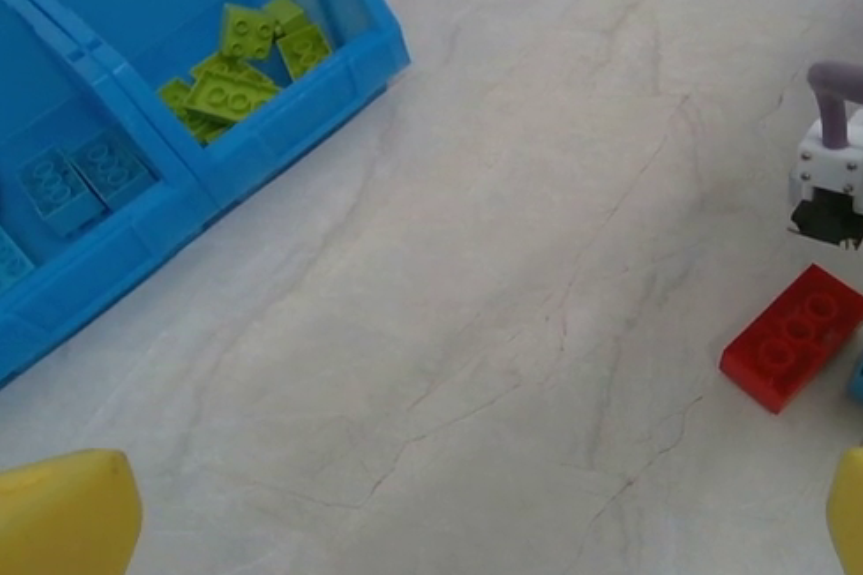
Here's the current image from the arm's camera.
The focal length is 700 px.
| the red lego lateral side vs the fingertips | Right. |
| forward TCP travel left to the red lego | 7 inches. |
